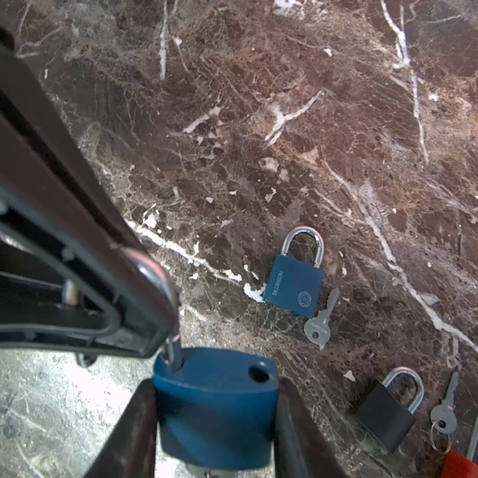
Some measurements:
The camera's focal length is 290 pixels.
If pixel rows were numbered from the bottom of the photo upward, which of the key at x=321, y=319 or the black padlock at x=386, y=412 would sit on a lower-numbered row?
Answer:
The black padlock.
Would the key at x=321, y=319 have to move leftward in the picture to reach its centre?
Answer:
Yes.
